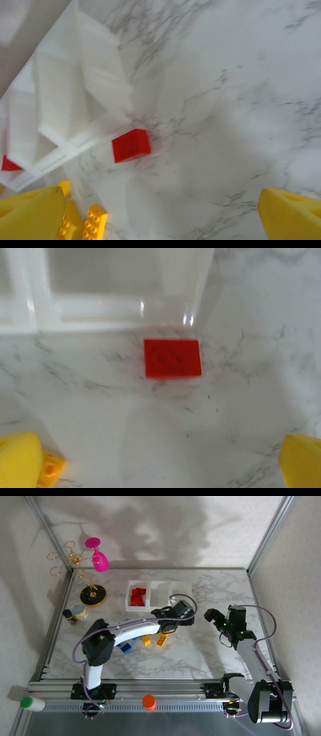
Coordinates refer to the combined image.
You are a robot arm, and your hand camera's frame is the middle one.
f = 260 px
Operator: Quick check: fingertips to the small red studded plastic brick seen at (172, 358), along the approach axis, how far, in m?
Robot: That'd be 0.120 metres.
